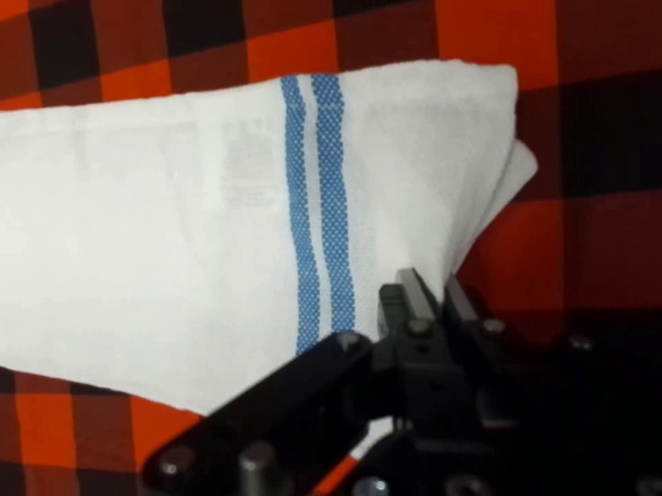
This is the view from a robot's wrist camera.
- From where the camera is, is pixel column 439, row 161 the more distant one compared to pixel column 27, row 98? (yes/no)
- No
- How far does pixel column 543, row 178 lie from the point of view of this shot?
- Along the camera's viewing axis, pixel column 543, row 178 is 18.2 cm out.
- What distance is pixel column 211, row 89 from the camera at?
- The image puts pixel column 211, row 89 at a depth of 22.5 cm.
